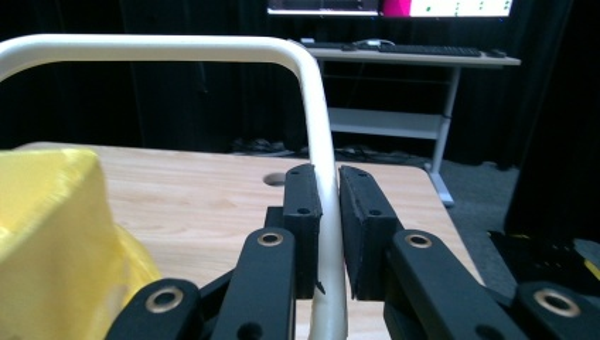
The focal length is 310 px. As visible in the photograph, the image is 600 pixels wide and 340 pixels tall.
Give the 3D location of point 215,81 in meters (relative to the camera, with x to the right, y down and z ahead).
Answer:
(-0.485, -0.513, 1.784)

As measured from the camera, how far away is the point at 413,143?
6.830 feet

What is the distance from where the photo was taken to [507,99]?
1.826 meters

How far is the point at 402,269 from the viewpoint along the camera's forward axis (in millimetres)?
62

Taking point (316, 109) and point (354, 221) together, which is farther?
point (316, 109)

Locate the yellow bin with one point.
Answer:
[50, 234]

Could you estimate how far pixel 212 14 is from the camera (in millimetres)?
1682

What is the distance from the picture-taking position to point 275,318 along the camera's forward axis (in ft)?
0.158

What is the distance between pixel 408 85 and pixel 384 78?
14.8 centimetres

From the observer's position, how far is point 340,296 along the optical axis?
0.076 meters

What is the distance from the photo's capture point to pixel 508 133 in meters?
1.898

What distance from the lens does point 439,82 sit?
5.623 feet

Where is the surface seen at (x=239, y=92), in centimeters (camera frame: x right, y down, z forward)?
(-41.4, -53.5, 213.8)

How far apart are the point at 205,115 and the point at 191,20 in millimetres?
474

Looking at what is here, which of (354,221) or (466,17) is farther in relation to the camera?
(466,17)

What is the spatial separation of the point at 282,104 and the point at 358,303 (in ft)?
6.154

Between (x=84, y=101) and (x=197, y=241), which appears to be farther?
(x=84, y=101)

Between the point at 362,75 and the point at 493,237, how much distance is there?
112.9 cm
